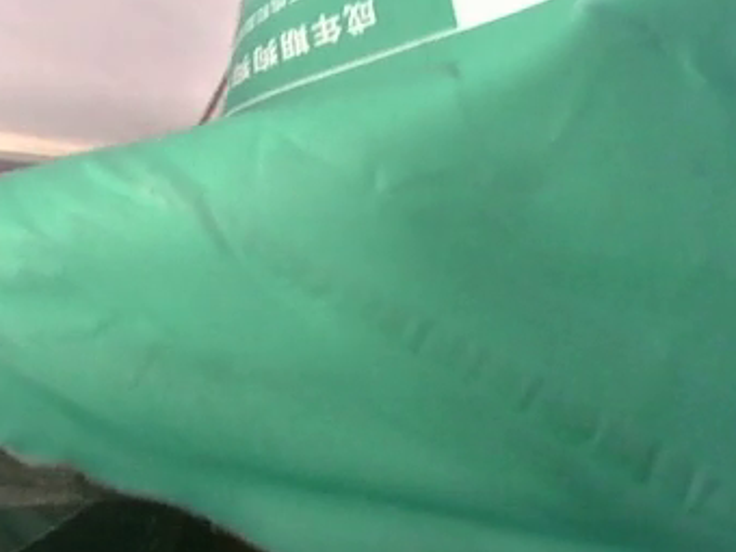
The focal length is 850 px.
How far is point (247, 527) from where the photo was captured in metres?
0.067

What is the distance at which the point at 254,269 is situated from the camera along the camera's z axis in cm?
6.8

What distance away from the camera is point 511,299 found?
74mm

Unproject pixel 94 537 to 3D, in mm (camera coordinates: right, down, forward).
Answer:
(-28, 26, 83)

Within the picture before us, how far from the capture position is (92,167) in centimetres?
6.9

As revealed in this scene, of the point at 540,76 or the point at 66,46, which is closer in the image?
the point at 540,76

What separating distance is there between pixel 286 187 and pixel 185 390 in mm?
19

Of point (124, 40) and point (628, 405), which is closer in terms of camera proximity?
point (628, 405)

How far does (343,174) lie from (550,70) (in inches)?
0.80

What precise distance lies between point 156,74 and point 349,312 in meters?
0.704

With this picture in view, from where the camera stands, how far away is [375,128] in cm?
7.5

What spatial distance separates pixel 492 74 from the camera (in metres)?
0.076

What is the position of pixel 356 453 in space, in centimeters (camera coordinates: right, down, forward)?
(-0.1, 1.5, 7.1)

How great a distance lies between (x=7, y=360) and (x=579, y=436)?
1.84 inches

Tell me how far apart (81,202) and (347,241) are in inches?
0.87

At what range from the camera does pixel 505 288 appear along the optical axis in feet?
0.244

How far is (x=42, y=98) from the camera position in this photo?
713 mm

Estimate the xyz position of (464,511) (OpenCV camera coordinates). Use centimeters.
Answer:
(0.8, 2.0, 7.1)

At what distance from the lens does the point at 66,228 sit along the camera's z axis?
0.067 m

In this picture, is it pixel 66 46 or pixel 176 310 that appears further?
pixel 66 46
